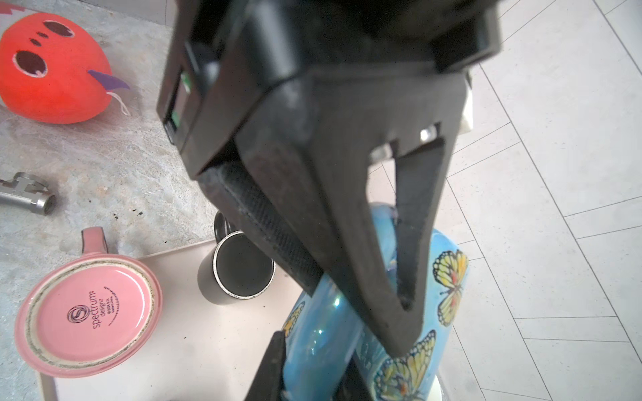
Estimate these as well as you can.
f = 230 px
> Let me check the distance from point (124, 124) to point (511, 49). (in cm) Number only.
64.9
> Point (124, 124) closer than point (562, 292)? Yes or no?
yes
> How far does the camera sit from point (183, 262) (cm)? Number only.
32.5
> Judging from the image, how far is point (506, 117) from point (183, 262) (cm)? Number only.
59.4
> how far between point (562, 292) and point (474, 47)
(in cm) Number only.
56.1
